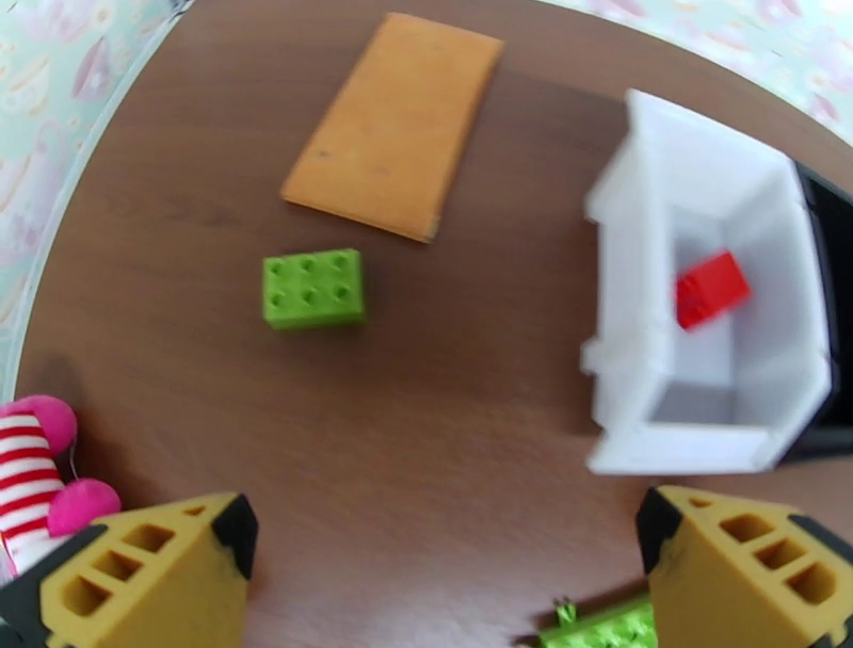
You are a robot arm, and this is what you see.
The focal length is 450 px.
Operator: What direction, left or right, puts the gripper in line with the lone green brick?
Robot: left
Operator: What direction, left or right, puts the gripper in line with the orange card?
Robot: left
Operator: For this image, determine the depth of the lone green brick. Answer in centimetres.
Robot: 20.8
